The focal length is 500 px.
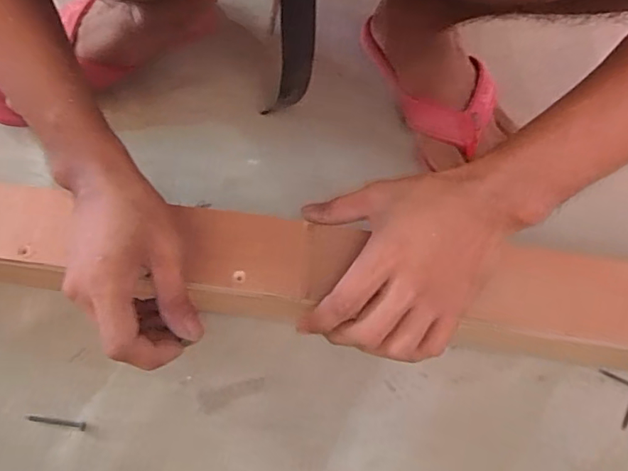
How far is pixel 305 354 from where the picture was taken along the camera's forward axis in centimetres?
43.2

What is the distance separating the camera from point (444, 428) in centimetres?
42.7

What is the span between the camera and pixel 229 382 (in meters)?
0.410

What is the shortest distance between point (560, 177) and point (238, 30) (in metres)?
0.361

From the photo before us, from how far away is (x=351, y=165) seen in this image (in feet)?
1.665

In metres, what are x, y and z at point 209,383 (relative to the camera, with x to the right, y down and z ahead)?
(-0.087, 0.122, 0.406)

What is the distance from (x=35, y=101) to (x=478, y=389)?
15.98 inches

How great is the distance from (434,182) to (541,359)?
8.16 inches

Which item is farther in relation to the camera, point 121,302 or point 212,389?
point 212,389

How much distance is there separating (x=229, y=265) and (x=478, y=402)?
238 millimetres

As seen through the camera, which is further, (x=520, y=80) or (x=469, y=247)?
(x=520, y=80)

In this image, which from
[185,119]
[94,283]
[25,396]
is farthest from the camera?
[185,119]

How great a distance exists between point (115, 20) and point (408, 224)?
1.090 feet

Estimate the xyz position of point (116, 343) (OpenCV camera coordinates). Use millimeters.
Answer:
(-113, 62, 272)

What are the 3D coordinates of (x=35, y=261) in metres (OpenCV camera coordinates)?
(-0.204, 0.019, 0.339)

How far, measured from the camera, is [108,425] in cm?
38.0

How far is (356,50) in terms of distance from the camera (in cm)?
57.5

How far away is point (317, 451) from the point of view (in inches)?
15.93

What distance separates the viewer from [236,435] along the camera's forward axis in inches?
15.60

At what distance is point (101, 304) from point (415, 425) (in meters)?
0.275

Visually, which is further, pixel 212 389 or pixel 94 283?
pixel 212 389

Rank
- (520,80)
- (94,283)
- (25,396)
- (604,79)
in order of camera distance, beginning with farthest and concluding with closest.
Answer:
(520,80)
(25,396)
(604,79)
(94,283)

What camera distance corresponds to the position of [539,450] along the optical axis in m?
0.434
